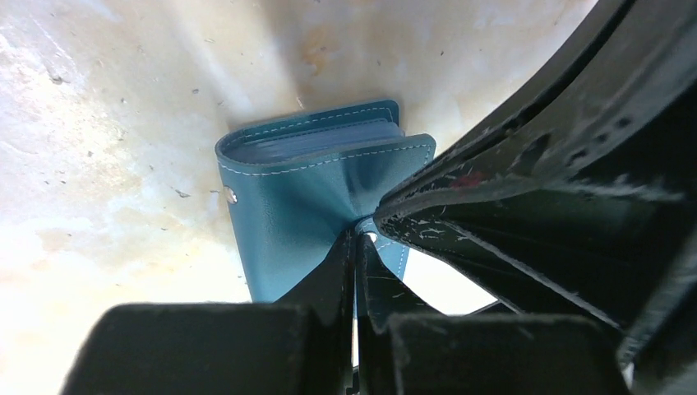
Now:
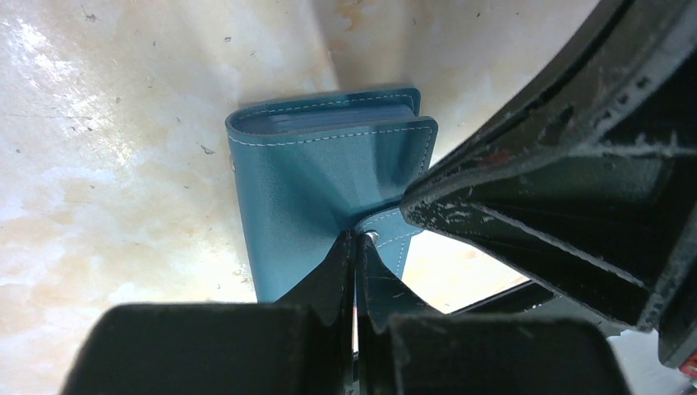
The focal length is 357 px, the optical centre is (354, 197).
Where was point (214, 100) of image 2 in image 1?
[185, 148]
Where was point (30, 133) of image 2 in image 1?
[3, 190]
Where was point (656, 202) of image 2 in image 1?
moved
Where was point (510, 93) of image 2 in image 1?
[479, 122]
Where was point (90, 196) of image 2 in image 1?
[68, 243]
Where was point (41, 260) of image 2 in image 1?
[21, 306]
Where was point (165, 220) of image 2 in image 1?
[145, 261]
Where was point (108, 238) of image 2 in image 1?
[88, 281]
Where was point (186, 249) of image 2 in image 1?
[167, 286]
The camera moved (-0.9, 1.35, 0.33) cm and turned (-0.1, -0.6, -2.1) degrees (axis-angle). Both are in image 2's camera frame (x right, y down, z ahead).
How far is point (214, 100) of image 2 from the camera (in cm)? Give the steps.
In image 1: (185, 148)
Lens distortion: small
Corrected for the turn = (185, 148) rotated by (0.1, 0.6, 2.1) degrees = (191, 142)
Disparity in y = 142 - 100 = 42 px
Pixels from centre = 142 - 197 = -55 px
Depth = (focal length * move down - pixels from centre * move ahead) / disparity = (357 * 1.35 - (-55) * 0.33) / 42 = (481.95 - (-18.15)) / 42 = 500.1 / 42 = 11.9 cm
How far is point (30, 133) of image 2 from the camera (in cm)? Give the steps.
In image 1: (3, 190)
Lens distortion: small
Corrected for the turn = (3, 190) rotated by (0.1, 0.6, 2.1) degrees = (11, 177)
Disparity in y = 177 - 133 = 44 px
Pixels from centre = 177 - 197 = -20 px
Depth = (focal length * move down - pixels from centre * move ahead) / disparity = (357 * 1.35 - (-20) * 0.33) / 44 = (481.95 - (-6.6)) / 44 = 488.55 / 44 = 11.1 cm
